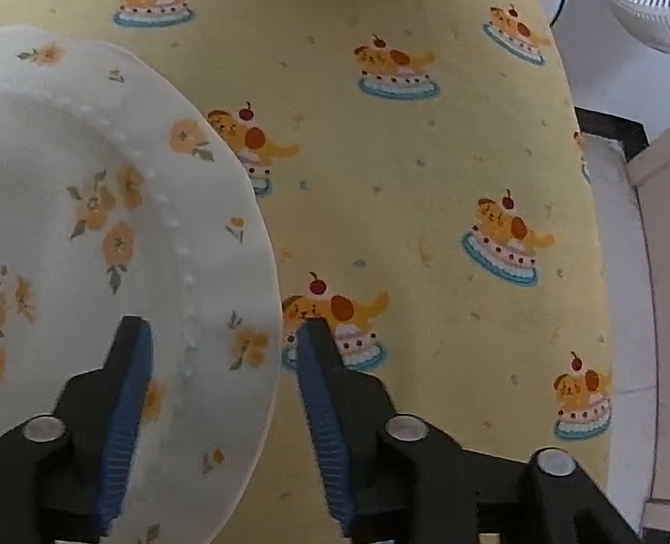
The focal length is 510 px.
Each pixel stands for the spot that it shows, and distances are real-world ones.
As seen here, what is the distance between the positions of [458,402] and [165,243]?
11.9cm

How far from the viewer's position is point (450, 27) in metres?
0.227

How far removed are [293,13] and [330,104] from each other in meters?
0.052

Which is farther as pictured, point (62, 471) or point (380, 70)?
point (380, 70)

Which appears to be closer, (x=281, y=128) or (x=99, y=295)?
(x=99, y=295)

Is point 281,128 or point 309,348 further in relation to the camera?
point 281,128

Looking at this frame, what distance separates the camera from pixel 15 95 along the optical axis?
0.137 m

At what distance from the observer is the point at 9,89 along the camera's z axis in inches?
5.36

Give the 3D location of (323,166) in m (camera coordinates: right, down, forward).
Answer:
(-0.004, -0.040, 0.192)

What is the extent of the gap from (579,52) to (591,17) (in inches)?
4.12

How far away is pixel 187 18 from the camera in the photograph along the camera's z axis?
19.8cm

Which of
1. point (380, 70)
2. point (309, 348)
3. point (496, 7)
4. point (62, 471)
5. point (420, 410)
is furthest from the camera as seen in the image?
point (496, 7)

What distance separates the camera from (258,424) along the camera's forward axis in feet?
0.411

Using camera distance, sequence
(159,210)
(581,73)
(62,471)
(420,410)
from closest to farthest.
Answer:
(62,471) < (159,210) < (420,410) < (581,73)

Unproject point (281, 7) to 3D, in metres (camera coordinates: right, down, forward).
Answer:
(-0.021, -0.120, 0.209)

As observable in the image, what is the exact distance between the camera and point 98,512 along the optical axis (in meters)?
0.063

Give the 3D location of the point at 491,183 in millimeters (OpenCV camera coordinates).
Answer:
(68, -35, 207)

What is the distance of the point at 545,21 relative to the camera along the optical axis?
247mm

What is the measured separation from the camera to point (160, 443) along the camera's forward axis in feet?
0.395

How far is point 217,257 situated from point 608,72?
3.544ft

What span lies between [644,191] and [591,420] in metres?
1.179

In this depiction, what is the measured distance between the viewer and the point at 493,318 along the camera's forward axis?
192 mm

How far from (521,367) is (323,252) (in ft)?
0.300
